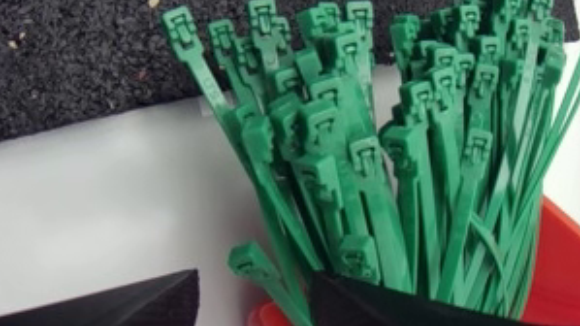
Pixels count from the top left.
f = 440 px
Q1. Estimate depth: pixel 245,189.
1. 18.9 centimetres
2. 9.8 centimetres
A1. 1.

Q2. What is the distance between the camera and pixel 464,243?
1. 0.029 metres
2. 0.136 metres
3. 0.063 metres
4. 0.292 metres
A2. 2.

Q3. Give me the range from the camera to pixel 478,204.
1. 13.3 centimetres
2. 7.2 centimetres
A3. 1.

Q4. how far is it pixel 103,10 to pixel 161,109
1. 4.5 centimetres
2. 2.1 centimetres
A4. 1.

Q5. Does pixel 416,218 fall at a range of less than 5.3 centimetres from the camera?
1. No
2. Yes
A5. 1.

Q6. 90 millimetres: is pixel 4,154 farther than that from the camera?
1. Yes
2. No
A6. 1.

